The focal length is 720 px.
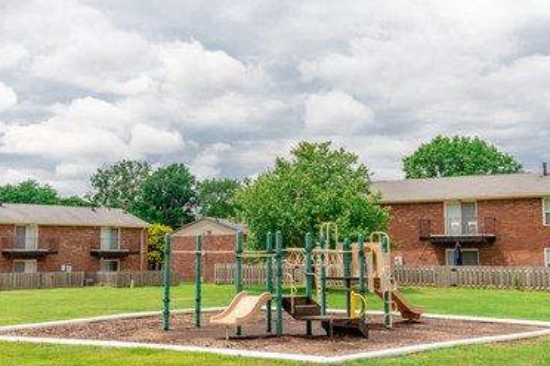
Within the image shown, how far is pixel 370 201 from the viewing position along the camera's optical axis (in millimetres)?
40939

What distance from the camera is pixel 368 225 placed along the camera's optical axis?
130 feet

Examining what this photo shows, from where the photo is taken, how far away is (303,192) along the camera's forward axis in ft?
131

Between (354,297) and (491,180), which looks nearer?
(354,297)

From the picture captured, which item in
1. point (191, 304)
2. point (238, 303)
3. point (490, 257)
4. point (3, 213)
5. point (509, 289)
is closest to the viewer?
point (238, 303)

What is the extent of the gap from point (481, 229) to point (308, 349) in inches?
1438

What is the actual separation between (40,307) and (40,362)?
49.1 ft

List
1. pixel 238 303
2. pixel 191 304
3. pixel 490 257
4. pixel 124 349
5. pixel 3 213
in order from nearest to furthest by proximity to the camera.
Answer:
pixel 124 349 < pixel 238 303 < pixel 191 304 < pixel 490 257 < pixel 3 213

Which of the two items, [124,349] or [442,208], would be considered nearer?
[124,349]

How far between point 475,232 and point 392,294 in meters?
30.9

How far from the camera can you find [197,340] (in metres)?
15.0

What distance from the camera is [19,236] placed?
189ft

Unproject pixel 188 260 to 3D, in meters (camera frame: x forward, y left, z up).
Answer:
(63.10, 7.57, -6.80)

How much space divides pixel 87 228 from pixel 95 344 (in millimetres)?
49836

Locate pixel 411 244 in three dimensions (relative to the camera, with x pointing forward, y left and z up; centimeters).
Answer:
(5042, -942, -424)

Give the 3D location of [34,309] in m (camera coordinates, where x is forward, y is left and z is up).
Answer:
(25.24, 8.48, -4.47)

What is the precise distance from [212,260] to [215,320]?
144ft

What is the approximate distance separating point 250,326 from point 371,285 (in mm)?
3231

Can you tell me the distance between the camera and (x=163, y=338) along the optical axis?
596 inches

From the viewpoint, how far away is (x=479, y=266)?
4447 centimetres

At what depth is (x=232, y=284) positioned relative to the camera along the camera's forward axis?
48722 millimetres

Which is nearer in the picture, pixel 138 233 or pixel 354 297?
pixel 354 297

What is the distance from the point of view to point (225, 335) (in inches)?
625
